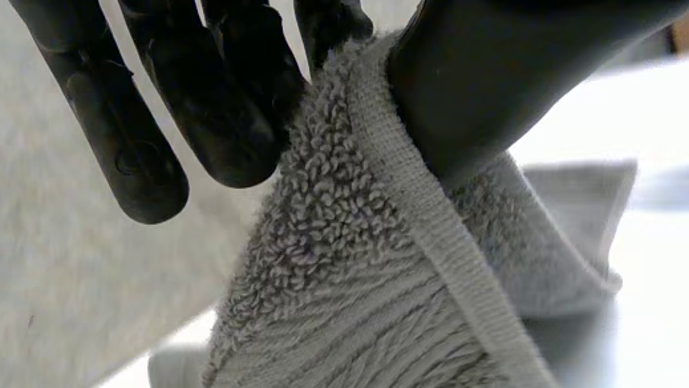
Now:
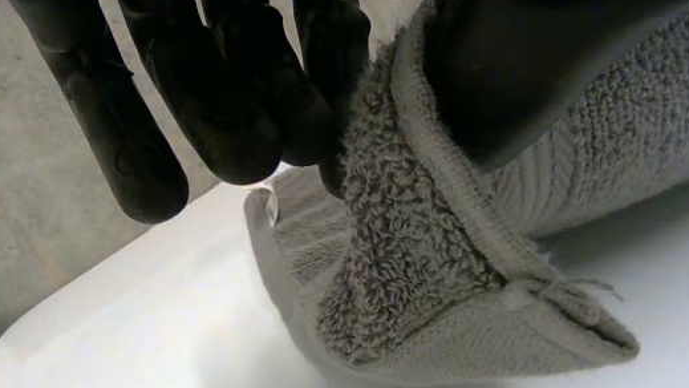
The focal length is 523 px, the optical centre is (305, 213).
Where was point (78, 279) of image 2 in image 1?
out of view
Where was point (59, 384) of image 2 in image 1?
out of view
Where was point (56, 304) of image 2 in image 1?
out of view
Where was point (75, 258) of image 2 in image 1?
out of view
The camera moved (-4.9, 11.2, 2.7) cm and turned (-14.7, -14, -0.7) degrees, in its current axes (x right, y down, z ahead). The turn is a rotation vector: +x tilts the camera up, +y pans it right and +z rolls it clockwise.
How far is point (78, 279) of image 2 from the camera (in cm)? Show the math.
In image 1: out of view, so can't triangulate
Estimated depth ~ 57.2 cm
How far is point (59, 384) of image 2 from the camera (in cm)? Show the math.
In image 1: out of view, so can't triangulate
Estimated depth ~ 37.1 cm
